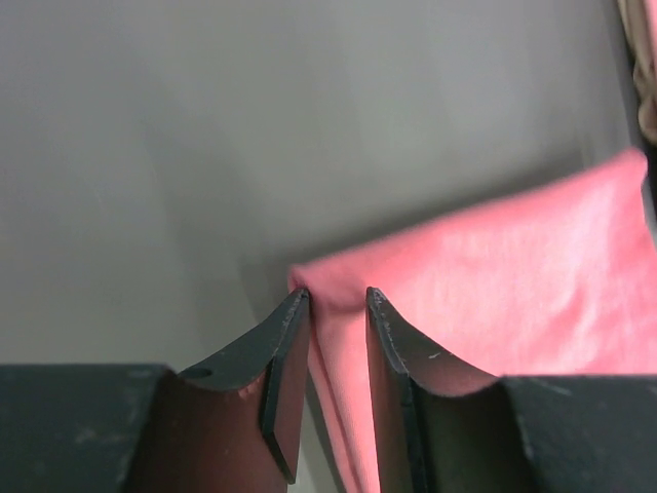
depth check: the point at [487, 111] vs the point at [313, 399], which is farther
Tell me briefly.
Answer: The point at [487, 111] is further away.
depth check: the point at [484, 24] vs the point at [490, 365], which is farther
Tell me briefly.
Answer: The point at [484, 24] is further away.
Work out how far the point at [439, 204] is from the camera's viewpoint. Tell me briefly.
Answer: 0.216 m from the camera.
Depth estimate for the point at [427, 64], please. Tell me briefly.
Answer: Around 0.214 m.
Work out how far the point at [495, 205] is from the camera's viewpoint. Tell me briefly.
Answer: That's 0.203 m.
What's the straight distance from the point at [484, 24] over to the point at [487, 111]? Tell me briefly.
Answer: The distance is about 0.052 m.
